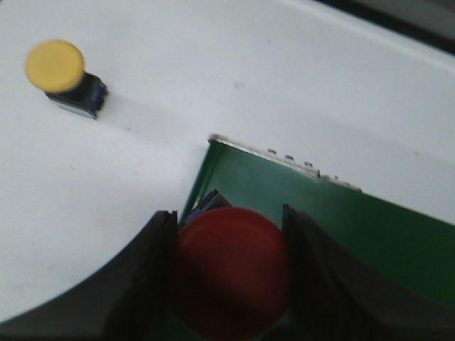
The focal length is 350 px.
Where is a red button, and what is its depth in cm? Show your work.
Location: (232, 273)
Endpoints: (174, 246), (286, 306)
Size in the image = √((286 − 174)² + (306 − 246)²) = 127 px
True size ≈ 3.8 cm
Distance = focal length × true size / size in the image = 350 × 3.8 / 127 = 10.5 cm
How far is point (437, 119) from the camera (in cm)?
33.9
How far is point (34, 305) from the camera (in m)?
0.271
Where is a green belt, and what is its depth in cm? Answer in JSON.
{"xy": [333, 228], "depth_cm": 24.0}
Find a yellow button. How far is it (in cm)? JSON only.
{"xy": [62, 74], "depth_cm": 23.4}
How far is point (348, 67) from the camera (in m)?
0.341
